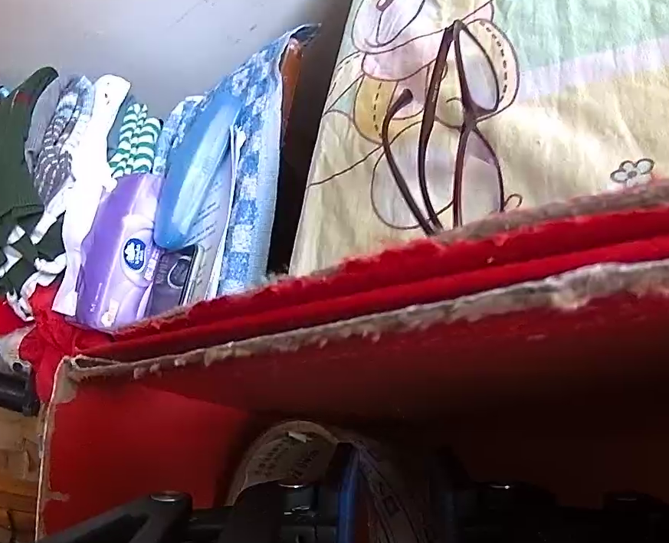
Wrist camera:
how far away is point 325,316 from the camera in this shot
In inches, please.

about 3.5 inches

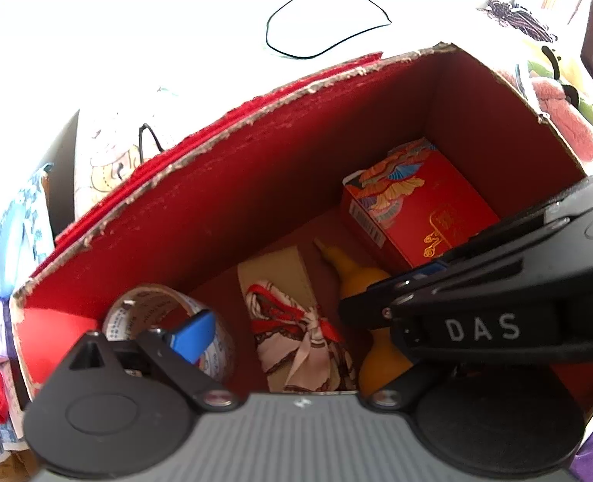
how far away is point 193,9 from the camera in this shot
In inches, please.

about 13.5 inches

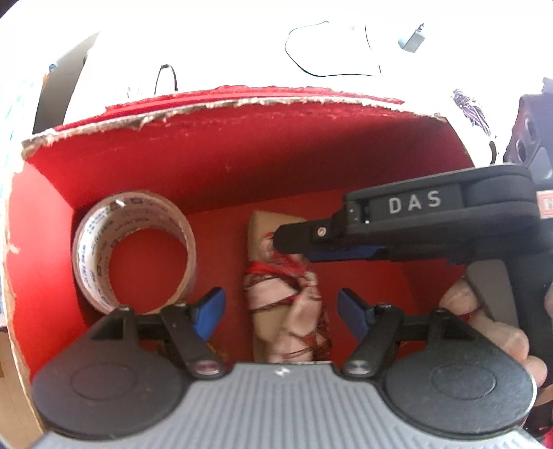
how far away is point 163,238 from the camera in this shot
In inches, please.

about 7.6 inches

